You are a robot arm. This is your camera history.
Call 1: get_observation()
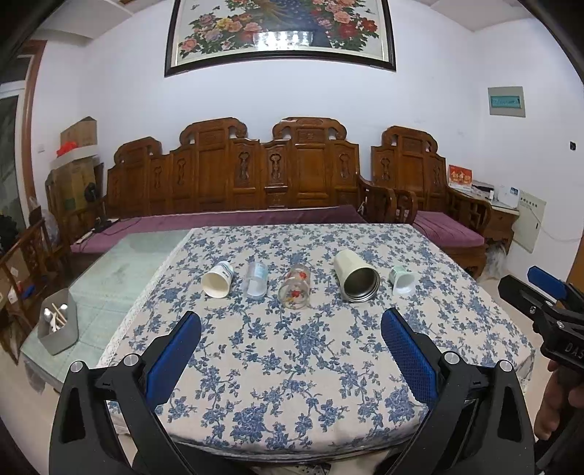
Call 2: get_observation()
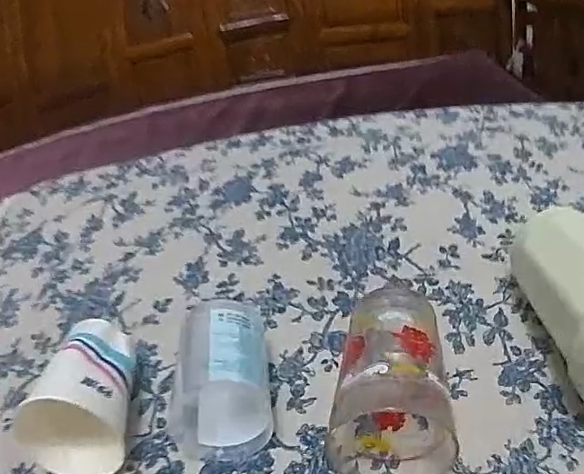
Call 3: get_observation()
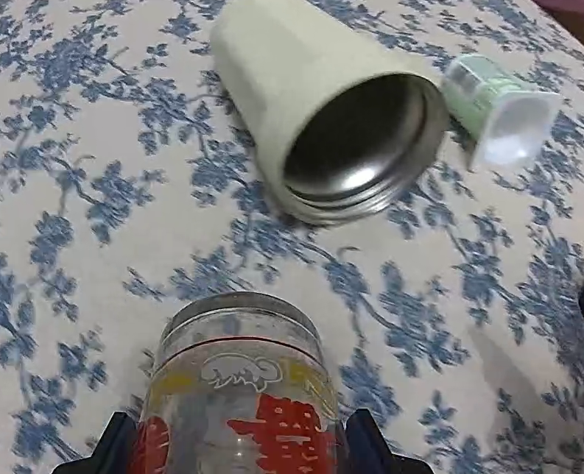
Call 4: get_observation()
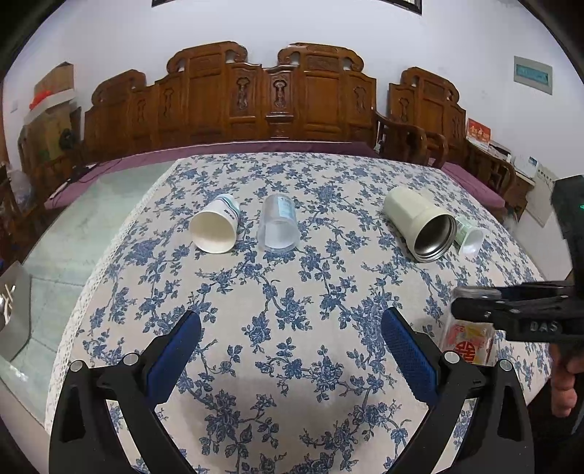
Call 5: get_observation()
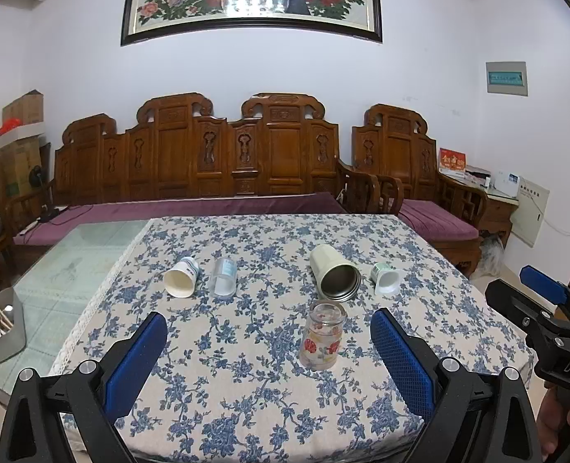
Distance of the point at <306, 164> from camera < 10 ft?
Yes.
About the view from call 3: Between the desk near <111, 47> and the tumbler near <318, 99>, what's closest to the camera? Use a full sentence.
Comparing how far the desk near <111, 47> and the tumbler near <318, 99> are from the camera, the nearer is the tumbler.
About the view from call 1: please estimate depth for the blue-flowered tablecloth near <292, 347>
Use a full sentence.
Looking through the camera, the blue-flowered tablecloth near <292, 347> is about 1.3 ft away.
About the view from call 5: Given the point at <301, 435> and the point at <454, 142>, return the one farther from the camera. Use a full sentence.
Of the point at <301, 435> and the point at <454, 142>, the camera is farther from the point at <454, 142>.
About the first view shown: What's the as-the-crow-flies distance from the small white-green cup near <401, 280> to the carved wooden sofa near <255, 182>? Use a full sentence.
In the real scene, the small white-green cup near <401, 280> and the carved wooden sofa near <255, 182> are separated by 4.1 ft, point to point.
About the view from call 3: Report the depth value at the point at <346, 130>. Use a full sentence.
Measured from the camera, the point at <346, 130> is 0.8 ft away.
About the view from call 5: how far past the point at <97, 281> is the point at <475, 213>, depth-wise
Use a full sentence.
The depth of the point at <475, 213> exceeds that of the point at <97, 281> by 2.4 ft.
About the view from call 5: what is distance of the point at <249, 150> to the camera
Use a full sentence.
The camera sees the point at <249, 150> at a depth of 4.9 ft.
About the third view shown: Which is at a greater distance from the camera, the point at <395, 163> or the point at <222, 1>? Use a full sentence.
Between the point at <395, 163> and the point at <222, 1>, the one lying at greater depth is the point at <222, 1>.
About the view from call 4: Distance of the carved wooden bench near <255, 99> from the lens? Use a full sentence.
The camera is separated from the carved wooden bench near <255, 99> by 3.6 ft.
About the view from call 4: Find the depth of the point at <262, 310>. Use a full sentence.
The photo places the point at <262, 310> at a depth of 0.8 ft.
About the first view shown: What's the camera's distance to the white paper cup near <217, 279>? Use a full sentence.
Measured from the camera, the white paper cup near <217, 279> is 1.6 ft away.
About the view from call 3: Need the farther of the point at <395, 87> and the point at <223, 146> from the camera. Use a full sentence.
Of the point at <395, 87> and the point at <223, 146>, the camera is farther from the point at <223, 146>.
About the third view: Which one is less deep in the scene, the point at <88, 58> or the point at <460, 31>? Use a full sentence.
Out of the point at <88, 58> and the point at <460, 31>, closest to the camera is the point at <88, 58>.
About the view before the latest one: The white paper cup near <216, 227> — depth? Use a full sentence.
From where the picture was taken, the white paper cup near <216, 227> is about 1.0 ft away.
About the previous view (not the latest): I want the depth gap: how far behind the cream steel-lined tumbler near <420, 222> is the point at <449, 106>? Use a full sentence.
The depth of the point at <449, 106> minus the depth of the cream steel-lined tumbler near <420, 222> comes out to 2.6 ft.
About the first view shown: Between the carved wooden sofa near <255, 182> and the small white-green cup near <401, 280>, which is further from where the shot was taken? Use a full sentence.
Of the small white-green cup near <401, 280> and the carved wooden sofa near <255, 182>, the one farther from the camera is the carved wooden sofa.
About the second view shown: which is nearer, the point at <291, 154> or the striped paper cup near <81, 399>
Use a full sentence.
Out of the point at <291, 154> and the striped paper cup near <81, 399>, closest to the camera is the striped paper cup near <81, 399>.
